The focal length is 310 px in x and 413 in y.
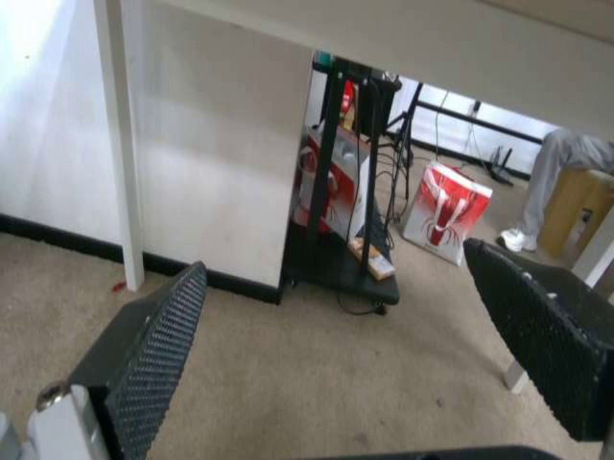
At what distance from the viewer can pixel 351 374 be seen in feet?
2.899

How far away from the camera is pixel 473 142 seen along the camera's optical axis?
2.777m

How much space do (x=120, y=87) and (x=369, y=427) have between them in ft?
2.774

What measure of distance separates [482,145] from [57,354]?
3.102 meters

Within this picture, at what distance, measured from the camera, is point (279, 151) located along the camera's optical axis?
0.820 meters

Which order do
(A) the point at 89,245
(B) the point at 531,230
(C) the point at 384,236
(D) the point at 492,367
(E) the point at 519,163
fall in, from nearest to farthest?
(A) the point at 89,245
(D) the point at 492,367
(C) the point at 384,236
(B) the point at 531,230
(E) the point at 519,163

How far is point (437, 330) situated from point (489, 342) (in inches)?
8.09

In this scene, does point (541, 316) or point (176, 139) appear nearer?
point (541, 316)

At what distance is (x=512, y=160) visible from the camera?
283.1cm

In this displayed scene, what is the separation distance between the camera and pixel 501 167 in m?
2.816

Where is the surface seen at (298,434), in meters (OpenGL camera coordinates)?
(-0.022, -0.348, -0.725)

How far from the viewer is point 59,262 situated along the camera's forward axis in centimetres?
90.9

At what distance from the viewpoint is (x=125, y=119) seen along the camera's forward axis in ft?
2.356

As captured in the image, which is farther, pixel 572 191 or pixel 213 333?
pixel 572 191

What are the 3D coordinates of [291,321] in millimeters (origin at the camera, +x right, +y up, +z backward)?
(-49, -198, -970)

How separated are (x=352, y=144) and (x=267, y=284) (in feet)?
1.526

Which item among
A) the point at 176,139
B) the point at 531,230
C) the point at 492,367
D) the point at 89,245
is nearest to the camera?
the point at 176,139

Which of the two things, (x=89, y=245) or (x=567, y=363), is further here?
(x=89, y=245)

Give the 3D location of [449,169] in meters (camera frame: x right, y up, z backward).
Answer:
(0.647, 0.229, -1.411)

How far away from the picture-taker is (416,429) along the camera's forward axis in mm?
809

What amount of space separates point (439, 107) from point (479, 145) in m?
0.533

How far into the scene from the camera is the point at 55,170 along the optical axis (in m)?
0.860

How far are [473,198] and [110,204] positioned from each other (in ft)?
4.503
